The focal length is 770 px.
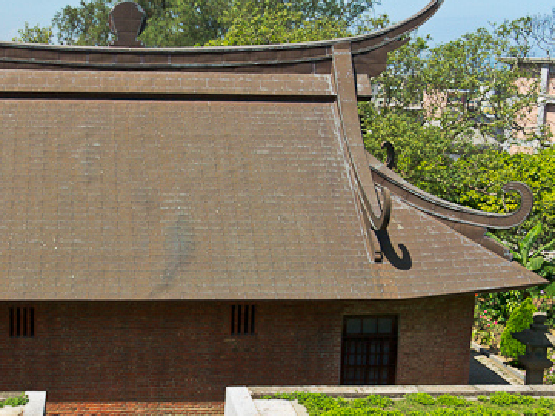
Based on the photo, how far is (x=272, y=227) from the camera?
13616 mm

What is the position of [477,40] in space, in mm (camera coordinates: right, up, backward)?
(6235, 5305, -25975)

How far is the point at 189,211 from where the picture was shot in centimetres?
1350

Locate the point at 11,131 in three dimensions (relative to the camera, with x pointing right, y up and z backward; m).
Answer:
(-4.98, 1.46, -13.92)

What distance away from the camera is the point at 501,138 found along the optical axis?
28.2m

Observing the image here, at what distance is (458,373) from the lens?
14.5m

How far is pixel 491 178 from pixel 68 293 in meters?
17.1

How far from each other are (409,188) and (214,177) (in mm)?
3620

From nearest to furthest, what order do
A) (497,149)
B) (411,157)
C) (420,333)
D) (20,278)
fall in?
(20,278) < (420,333) < (411,157) < (497,149)

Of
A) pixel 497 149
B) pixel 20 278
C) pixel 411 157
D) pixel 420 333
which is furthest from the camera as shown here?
pixel 497 149

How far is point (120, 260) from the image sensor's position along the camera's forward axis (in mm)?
12541

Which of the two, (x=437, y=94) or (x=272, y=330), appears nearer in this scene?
(x=272, y=330)

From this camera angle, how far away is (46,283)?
11971mm

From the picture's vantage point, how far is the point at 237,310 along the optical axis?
13.3m

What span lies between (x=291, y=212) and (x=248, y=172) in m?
1.16

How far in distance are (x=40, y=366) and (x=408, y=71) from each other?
1911 cm

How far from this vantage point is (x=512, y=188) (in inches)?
534

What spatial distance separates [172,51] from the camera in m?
15.4

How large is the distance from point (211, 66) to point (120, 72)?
1842 millimetres

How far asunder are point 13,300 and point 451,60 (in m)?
18.4

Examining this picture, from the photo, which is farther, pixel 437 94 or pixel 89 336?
pixel 437 94

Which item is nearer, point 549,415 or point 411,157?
point 549,415

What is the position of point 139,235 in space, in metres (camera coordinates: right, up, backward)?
(-2.37, -0.47, -12.93)
